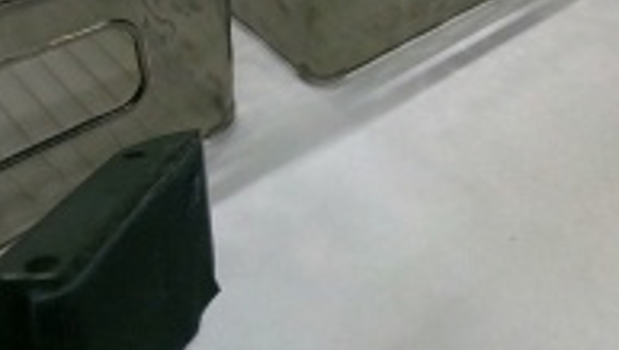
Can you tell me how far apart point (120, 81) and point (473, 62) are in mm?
135

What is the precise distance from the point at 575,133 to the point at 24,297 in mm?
225

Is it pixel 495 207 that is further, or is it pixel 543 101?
pixel 543 101

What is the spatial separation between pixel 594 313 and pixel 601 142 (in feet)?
0.247

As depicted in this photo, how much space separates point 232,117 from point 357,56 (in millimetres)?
55

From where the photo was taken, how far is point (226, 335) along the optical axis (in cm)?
19.8

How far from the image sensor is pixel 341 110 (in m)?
0.258

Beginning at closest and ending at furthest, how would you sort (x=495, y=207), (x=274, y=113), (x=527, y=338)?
(x=527, y=338)
(x=495, y=207)
(x=274, y=113)

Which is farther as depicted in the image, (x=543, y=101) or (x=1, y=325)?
(x=543, y=101)

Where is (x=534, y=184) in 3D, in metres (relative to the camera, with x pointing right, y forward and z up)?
(0.078, 0.235, -0.004)

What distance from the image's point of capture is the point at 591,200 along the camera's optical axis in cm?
23.1

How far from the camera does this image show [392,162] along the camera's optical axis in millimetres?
241

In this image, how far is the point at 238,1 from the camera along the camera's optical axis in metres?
0.282

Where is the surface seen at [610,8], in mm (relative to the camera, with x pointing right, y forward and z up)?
(142, 308, 79)

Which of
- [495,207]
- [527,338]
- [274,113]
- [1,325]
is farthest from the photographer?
[274,113]

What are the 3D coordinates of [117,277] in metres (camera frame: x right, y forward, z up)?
(-0.019, 0.076, -0.010)

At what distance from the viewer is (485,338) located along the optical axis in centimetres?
19.7

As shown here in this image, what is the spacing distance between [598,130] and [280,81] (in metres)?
0.123

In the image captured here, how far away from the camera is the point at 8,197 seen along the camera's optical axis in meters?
0.205

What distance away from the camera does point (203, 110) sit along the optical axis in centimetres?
23.5

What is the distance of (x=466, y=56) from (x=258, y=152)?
0.099 metres

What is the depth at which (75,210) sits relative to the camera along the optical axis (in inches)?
3.18
